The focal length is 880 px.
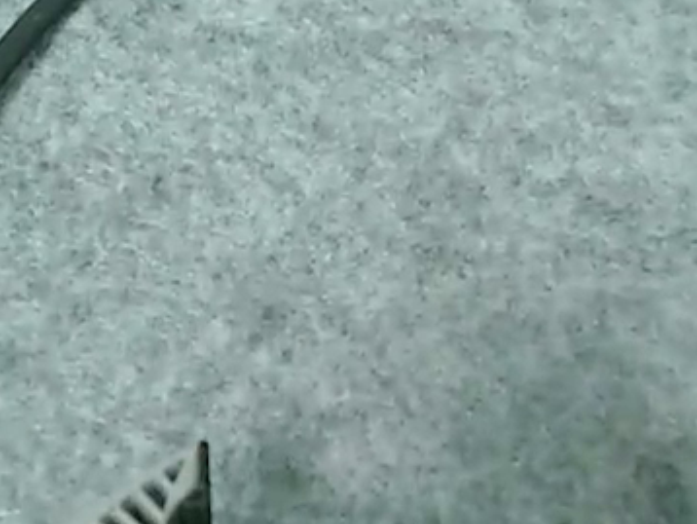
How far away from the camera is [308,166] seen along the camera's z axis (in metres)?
0.18

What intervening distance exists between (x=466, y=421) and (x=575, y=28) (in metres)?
0.10

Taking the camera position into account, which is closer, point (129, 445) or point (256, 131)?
point (129, 445)

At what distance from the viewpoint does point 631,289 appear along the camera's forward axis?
0.18 meters

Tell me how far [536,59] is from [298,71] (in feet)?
0.17

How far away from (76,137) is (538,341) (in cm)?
9.9

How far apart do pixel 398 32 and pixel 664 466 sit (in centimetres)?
10.5

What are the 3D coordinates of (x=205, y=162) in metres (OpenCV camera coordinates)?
(-0.028, -0.020, 0.174)

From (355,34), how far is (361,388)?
7.8cm

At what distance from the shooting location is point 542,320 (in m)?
0.17

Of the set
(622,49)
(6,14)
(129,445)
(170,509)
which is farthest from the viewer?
(622,49)

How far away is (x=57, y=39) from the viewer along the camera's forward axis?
17.8 cm

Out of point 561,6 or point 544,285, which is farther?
point 561,6

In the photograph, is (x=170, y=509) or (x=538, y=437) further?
(x=538, y=437)

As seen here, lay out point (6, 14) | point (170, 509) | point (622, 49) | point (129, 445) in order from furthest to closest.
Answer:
point (622, 49) > point (6, 14) > point (129, 445) > point (170, 509)

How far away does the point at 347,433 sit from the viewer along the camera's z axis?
0.520ft

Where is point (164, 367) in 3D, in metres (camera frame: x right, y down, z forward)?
(-0.033, 0.019, 0.157)

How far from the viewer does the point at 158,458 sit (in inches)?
5.91

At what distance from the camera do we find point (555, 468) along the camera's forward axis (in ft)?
0.54

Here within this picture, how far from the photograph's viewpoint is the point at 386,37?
193 millimetres

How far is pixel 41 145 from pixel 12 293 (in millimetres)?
31

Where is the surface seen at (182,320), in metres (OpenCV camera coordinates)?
(-0.031, 0.011, 0.161)

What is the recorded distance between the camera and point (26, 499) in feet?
0.47
